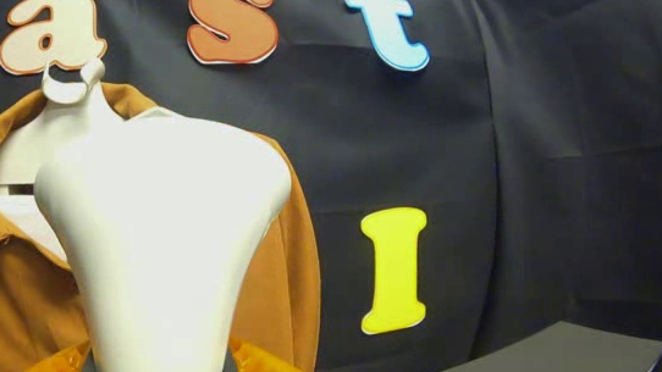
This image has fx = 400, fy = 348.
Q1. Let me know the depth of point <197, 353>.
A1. about 10.3 cm

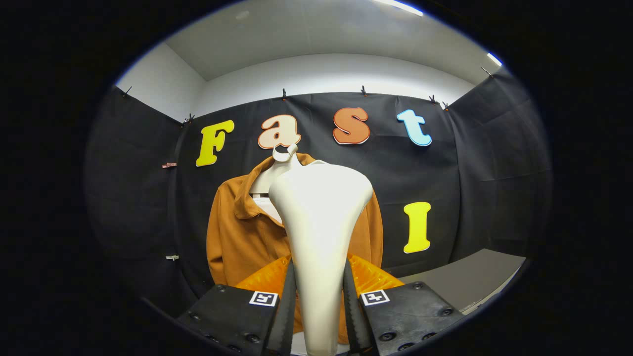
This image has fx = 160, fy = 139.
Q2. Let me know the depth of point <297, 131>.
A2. about 78.9 cm

